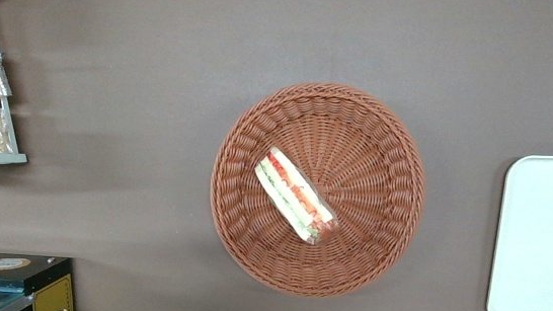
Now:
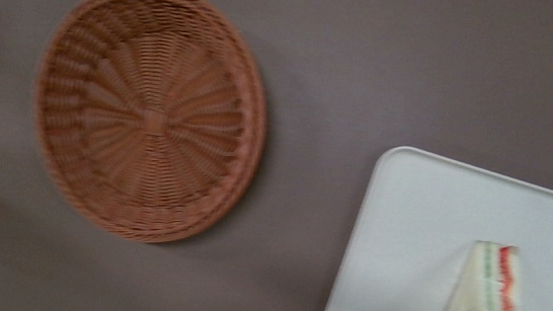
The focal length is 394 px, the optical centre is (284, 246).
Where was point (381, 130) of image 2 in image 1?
[502, 146]
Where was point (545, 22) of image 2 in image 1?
out of view
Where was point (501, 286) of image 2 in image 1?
out of view
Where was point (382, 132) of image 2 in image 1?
[504, 148]
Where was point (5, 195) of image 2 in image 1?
[181, 290]
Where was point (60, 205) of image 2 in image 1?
[234, 284]
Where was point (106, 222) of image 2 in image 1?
[299, 289]
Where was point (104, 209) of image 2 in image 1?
[290, 278]
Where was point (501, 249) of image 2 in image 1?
out of view
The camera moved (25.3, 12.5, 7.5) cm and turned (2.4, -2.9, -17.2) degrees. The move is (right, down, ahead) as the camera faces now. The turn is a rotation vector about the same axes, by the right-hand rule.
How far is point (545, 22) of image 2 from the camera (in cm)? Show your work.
Match in image 1: out of view, so can't triangulate
Depth ≈ 43.4 cm
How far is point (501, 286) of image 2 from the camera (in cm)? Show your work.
Match in image 1: out of view, so can't triangulate
Depth ≈ 46.3 cm
